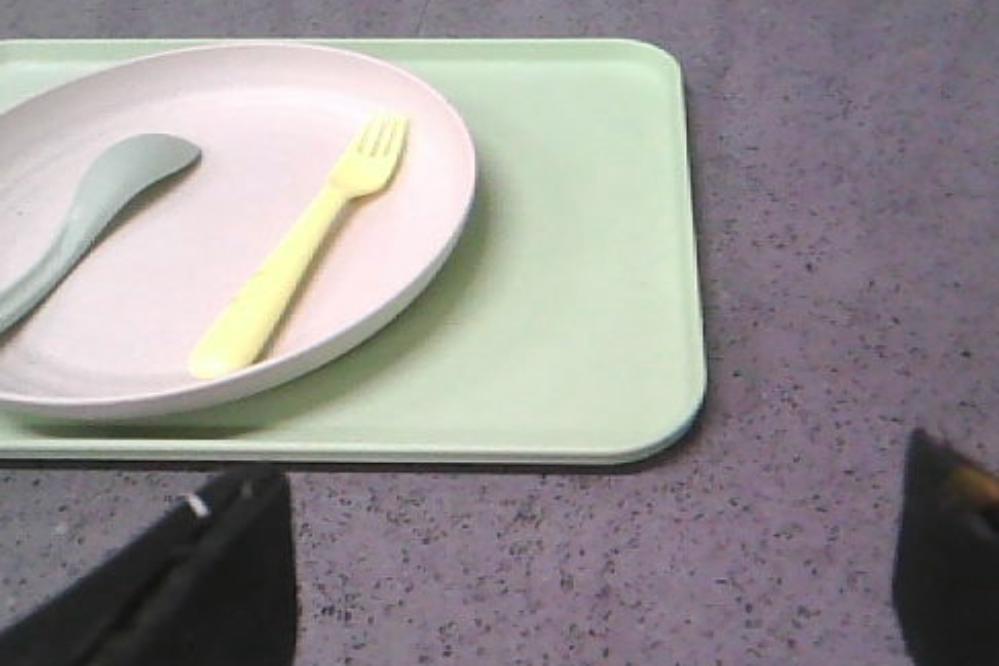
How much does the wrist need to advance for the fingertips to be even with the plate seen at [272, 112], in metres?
0.372
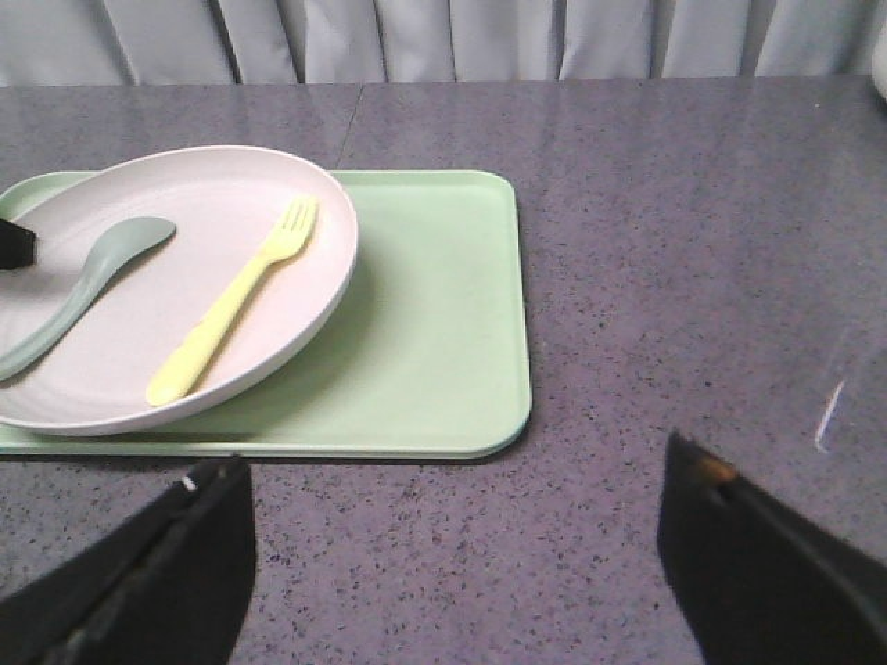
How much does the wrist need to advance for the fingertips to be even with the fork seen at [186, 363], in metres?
0.243
